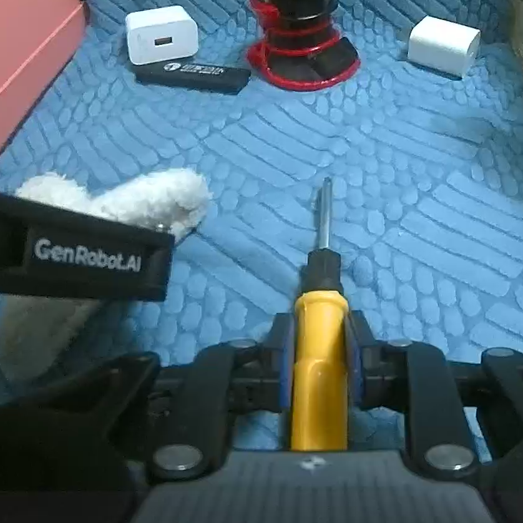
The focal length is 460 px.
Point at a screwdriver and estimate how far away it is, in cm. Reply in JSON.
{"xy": [319, 405], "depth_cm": 12.0}
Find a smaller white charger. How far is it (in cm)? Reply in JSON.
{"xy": [163, 34], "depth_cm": 29.9}
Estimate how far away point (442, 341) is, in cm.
17.2
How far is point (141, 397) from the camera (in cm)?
7.6
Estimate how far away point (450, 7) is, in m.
0.328
